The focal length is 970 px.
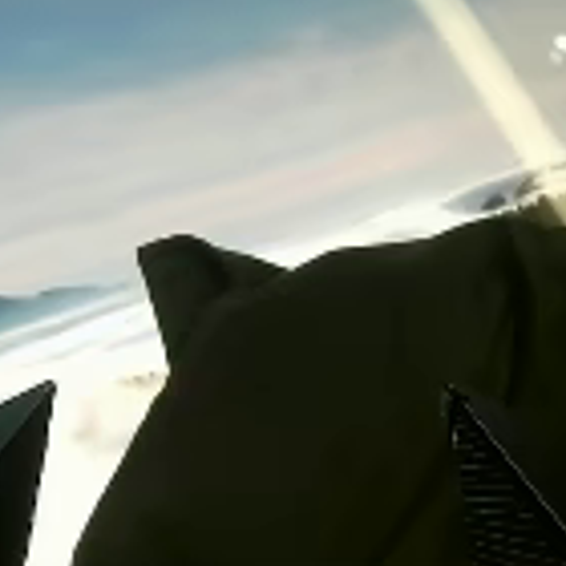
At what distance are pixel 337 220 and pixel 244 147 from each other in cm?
7.1

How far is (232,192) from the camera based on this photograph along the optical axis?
0.56 meters

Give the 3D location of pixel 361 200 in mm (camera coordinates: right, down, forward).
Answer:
(46, -49, 576)

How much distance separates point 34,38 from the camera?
587 mm

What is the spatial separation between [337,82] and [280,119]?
50 millimetres

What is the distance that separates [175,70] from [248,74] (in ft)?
0.15

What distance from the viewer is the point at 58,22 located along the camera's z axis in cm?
59.6

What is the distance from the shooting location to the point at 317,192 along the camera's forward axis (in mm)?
572

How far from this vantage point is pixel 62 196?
0.54 meters

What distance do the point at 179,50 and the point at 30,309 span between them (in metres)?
0.20

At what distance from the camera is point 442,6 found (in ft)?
2.19

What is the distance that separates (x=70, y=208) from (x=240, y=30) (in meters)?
0.17

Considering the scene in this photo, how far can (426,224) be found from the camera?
0.57 m

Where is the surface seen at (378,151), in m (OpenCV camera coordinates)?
(0.058, -0.080, 0.595)

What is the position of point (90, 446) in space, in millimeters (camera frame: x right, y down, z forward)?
(-94, 80, 473)

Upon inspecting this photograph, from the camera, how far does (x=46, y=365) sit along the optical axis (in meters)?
0.49

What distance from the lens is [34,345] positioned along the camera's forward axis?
493mm

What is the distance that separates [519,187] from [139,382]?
0.871 ft
